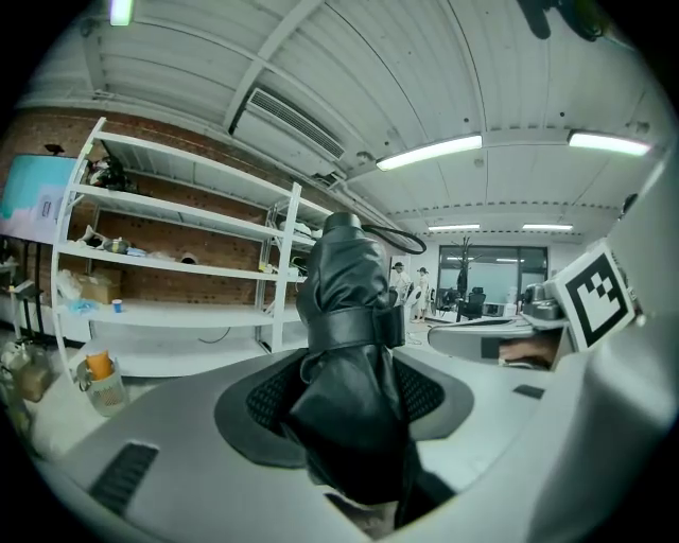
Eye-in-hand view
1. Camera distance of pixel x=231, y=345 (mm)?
1452 millimetres
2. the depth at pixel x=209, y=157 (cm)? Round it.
129 centimetres
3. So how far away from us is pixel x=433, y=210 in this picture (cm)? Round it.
321 centimetres
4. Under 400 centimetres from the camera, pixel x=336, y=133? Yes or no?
yes
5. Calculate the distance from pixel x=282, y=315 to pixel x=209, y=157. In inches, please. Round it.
78 inches
